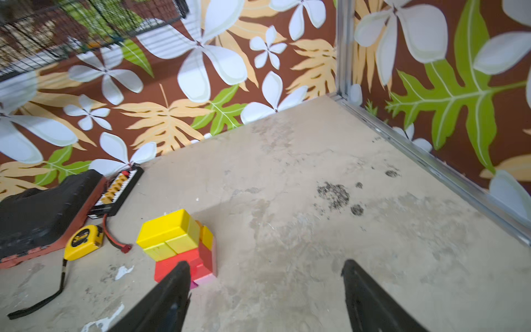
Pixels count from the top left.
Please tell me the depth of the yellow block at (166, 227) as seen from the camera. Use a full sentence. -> Seen from the camera, the yellow block at (166, 227) lies at a depth of 22.6 cm.
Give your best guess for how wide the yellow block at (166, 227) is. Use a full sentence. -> The width across the yellow block at (166, 227) works out to 3.0 cm.
